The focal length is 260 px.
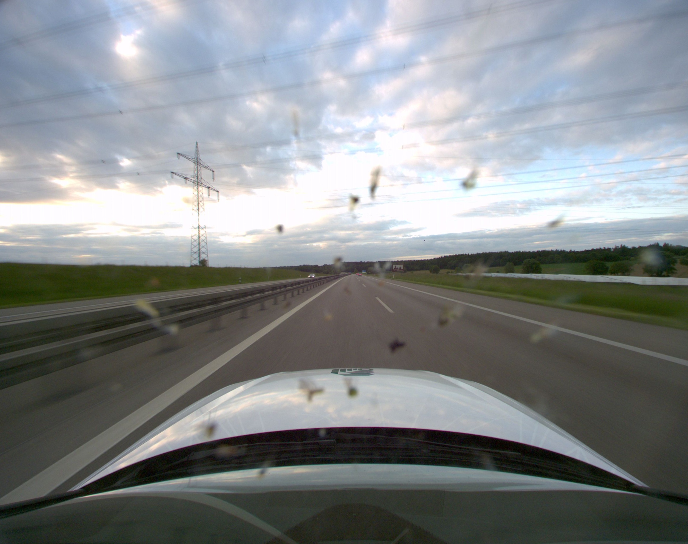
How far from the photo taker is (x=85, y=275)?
1003 inches

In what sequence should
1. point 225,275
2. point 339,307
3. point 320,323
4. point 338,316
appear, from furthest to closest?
point 225,275 > point 339,307 > point 338,316 > point 320,323

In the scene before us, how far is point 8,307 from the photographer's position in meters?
14.1

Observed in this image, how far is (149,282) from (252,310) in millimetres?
24899

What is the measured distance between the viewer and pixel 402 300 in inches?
557

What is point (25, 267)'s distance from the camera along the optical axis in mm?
23168

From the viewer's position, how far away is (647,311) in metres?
9.25

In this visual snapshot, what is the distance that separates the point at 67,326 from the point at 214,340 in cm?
289

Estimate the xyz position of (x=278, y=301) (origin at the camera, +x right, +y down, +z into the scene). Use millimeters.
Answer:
(-4086, 1777, 14963)

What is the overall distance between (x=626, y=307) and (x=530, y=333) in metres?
7.31

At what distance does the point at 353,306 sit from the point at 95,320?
28.9 feet

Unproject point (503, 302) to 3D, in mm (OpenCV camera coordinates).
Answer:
(7417, 1538, 12374)

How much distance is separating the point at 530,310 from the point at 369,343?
311 inches

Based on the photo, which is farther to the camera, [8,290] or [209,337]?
[8,290]

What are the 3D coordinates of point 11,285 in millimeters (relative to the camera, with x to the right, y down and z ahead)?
(-23506, 1001, 17934)

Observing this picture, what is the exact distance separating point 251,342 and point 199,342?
1391mm

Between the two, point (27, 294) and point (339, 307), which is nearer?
point (339, 307)

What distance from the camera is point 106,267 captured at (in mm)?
30239

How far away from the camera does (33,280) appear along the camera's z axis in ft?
64.8

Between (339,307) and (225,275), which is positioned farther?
(225,275)

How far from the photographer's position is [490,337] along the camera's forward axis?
232 inches

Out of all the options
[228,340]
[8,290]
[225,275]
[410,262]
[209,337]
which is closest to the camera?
[228,340]

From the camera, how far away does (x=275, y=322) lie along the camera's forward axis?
7.92m
